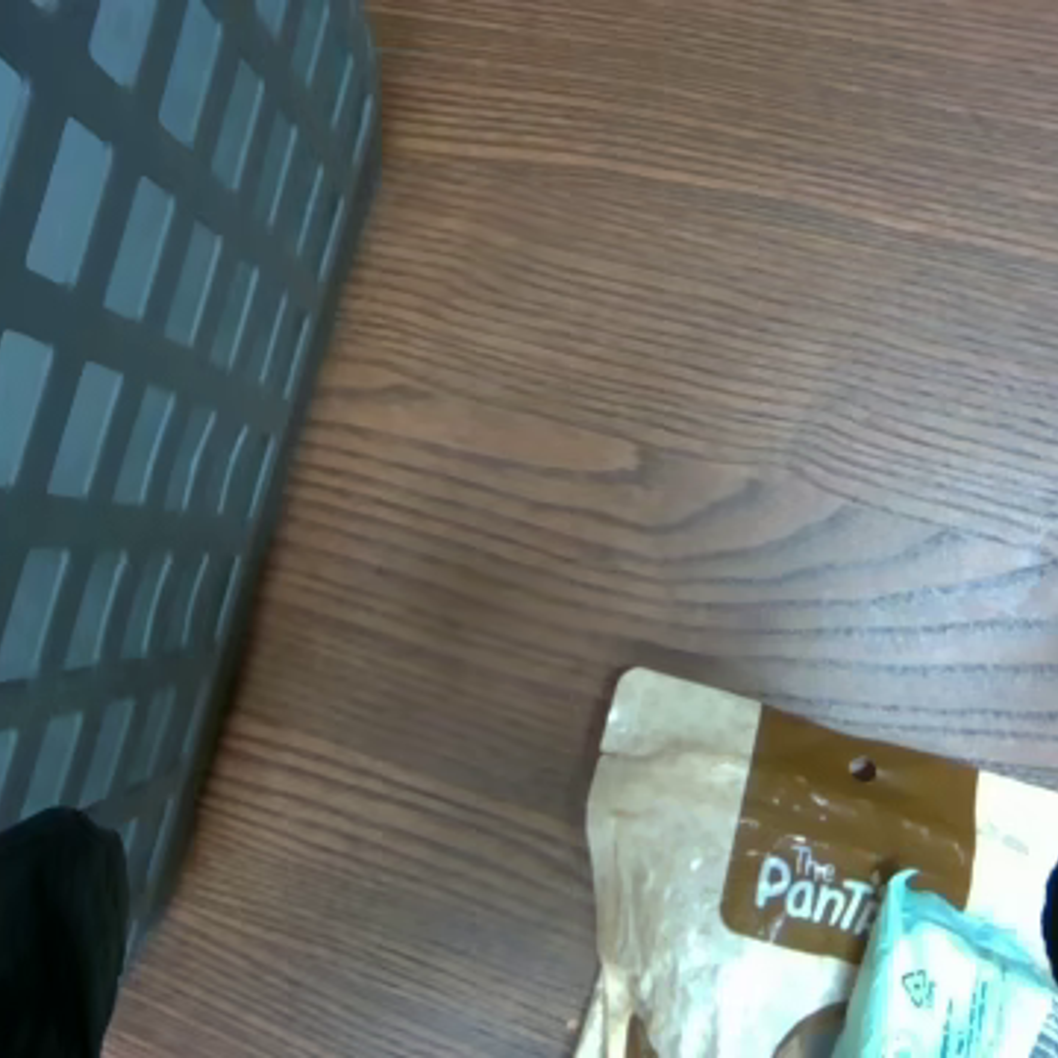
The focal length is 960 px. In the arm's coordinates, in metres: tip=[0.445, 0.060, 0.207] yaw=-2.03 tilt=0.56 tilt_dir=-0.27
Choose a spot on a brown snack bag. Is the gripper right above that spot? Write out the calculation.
Brown snack bag: at (762, 812)
Going straight down, the gripper lands at: (644, 704)
Offset right in the picture ≈ 0.034 m
Offset up in the picture ≈ -0.029 m
Picture right, in the arm's axes = (cos(yaw), sin(yaw)) = (cos(-2.03), sin(-2.03)) = (-0.443, -0.896)
Picture up, in the arm's axes = (-sin(yaw), cos(yaw)) = (0.896, -0.443)
Move = offset right × picture right + offset up × picture up = 0.034 × (-0.443, -0.896) + (-0.029) × (0.896, -0.443) = (-0.041, -0.018) m
New position = tip + move = (0.445, 0.060) + (-0.041, -0.018) = (0.404, 0.042) m
Length of the move = √((-0.041)² + (-0.018)²) = 0.045 m
Lined up (within 0.02 m)? 0.045 ≥ 0.02, so no
